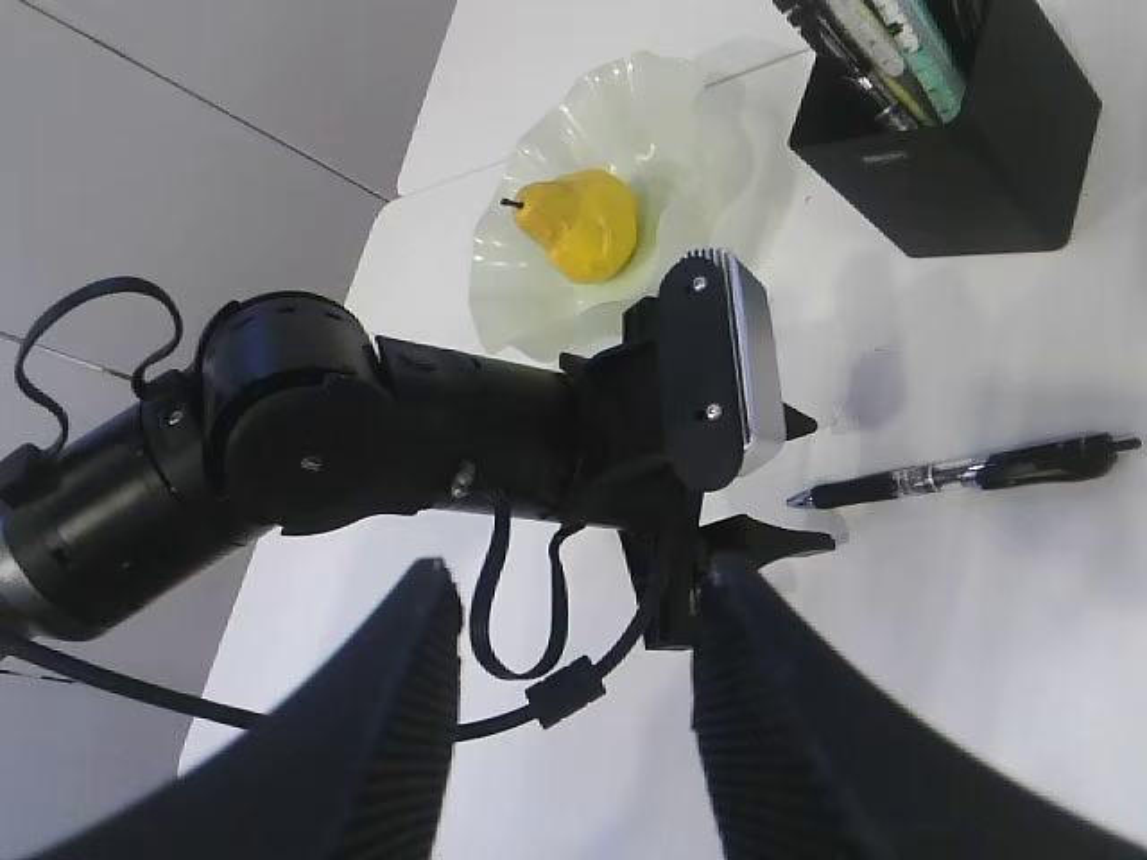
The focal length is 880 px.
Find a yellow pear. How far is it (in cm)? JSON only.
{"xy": [579, 215], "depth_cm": 55.3}
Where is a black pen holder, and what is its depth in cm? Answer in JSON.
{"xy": [986, 183], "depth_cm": 33.9}
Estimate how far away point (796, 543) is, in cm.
37.1
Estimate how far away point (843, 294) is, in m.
0.449
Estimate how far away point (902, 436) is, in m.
0.395
